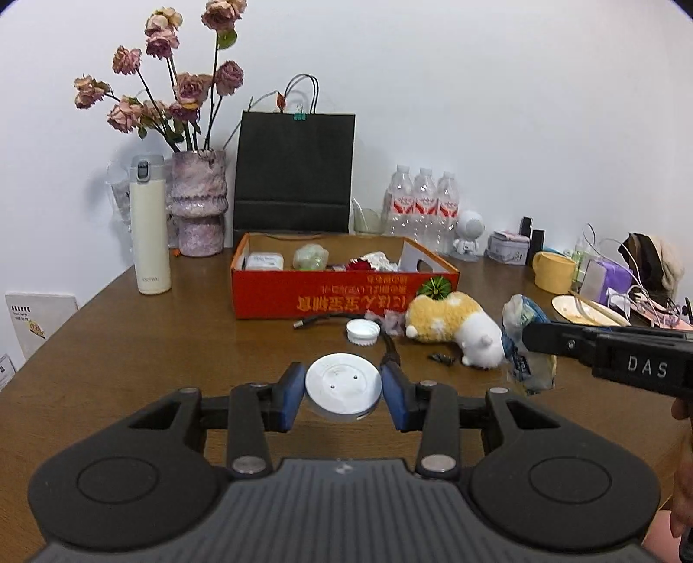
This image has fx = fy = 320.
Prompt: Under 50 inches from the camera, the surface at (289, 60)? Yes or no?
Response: yes

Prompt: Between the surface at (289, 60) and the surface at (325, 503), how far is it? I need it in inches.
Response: 32.7 inches

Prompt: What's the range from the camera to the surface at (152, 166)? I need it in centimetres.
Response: 39.9 centimetres

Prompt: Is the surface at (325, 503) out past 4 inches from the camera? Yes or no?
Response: no

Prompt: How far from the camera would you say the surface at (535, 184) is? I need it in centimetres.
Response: 82.7 centimetres

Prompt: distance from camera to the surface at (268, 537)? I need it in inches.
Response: 1.5 inches

